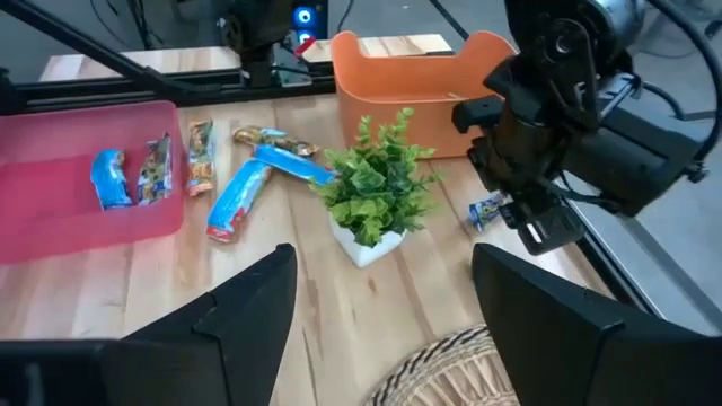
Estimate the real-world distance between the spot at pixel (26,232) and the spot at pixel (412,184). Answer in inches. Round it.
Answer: 15
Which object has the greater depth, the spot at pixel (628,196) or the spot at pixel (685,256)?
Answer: spot at pixel (685,256)
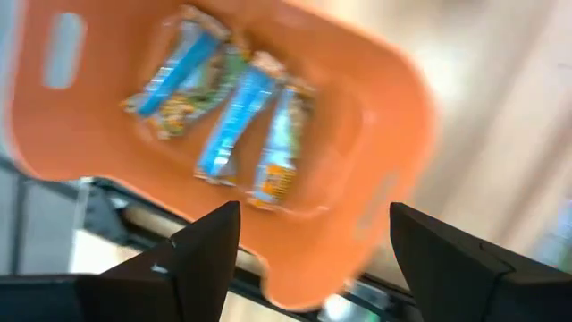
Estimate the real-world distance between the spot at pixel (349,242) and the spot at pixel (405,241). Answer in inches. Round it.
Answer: 4
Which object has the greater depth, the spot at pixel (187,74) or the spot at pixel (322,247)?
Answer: spot at pixel (187,74)
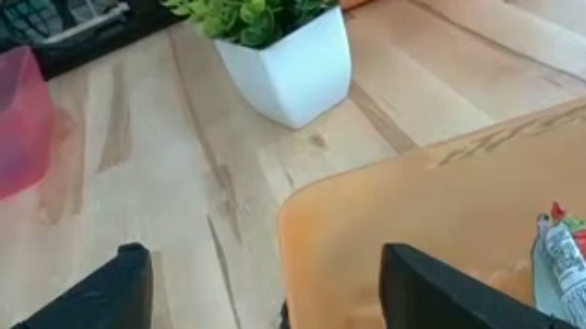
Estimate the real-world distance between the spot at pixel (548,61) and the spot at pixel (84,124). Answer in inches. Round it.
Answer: 15
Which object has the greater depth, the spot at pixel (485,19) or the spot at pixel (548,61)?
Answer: spot at pixel (485,19)
